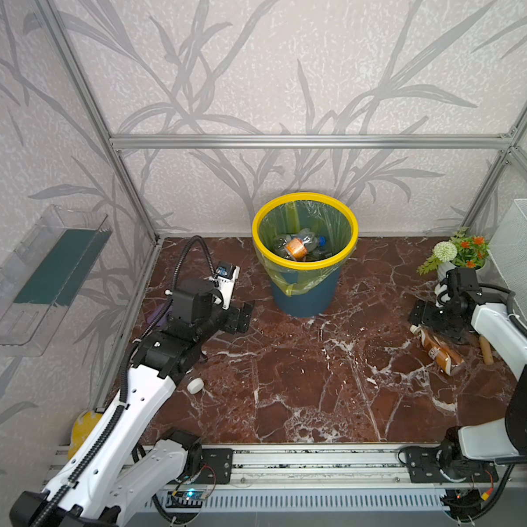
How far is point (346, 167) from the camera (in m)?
1.073
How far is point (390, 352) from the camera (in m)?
0.942
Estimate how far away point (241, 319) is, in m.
0.682
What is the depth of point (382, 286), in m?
1.094
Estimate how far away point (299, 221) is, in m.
0.976
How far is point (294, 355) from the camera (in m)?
0.932
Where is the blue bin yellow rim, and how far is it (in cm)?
(301, 289), 82.5 cm
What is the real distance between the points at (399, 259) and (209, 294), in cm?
81.4
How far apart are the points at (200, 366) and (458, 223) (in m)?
1.059
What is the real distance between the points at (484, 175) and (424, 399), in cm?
76.0
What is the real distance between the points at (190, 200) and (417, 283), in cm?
84.9
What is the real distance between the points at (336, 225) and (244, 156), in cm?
38.0
